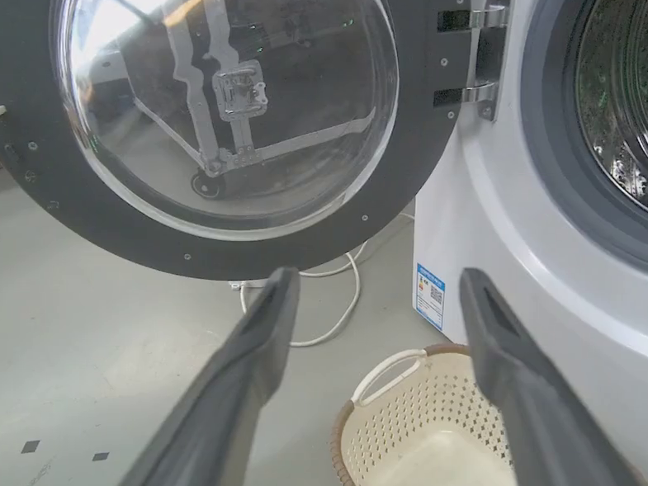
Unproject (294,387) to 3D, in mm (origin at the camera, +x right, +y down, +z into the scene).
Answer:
(-49, 237, 661)

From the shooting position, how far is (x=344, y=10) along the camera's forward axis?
30.6cm

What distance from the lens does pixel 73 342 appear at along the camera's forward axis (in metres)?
0.815

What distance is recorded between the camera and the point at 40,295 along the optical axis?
37.37 inches

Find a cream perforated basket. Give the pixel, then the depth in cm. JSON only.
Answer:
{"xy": [370, 425], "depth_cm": 48.3}

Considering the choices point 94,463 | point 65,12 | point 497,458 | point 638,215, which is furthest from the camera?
point 94,463

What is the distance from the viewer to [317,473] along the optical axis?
543mm

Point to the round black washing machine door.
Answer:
[7,161]

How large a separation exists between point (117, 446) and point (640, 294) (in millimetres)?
715

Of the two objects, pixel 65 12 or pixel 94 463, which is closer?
pixel 65 12

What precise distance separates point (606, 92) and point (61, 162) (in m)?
0.750

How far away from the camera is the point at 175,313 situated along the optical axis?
856 millimetres

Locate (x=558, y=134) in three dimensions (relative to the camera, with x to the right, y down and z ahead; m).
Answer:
(0.247, -0.115, 0.404)

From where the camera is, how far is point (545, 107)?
0.392 m

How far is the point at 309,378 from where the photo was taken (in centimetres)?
67.5

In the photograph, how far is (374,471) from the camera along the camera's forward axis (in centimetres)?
51.5

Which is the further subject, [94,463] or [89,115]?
[94,463]

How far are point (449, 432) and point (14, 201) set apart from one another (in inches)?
59.71

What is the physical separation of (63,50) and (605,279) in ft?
1.753
